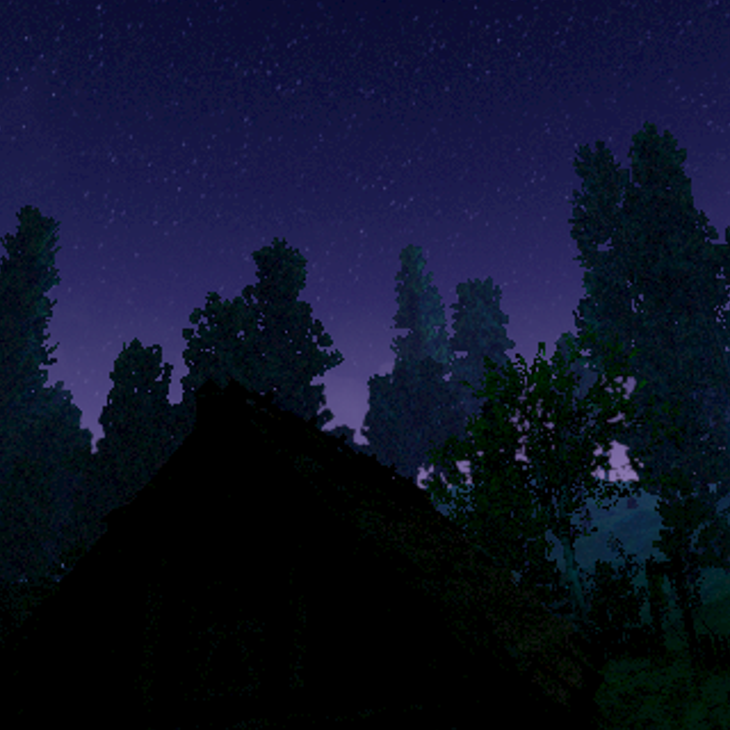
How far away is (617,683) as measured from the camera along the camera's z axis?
2838 centimetres

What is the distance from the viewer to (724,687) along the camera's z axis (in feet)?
80.2

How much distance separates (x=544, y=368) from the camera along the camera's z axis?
41402 mm

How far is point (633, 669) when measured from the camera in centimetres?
3085

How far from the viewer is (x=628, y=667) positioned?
1246 inches

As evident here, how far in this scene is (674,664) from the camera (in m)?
28.8

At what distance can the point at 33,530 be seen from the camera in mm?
90042

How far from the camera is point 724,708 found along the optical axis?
22385 millimetres
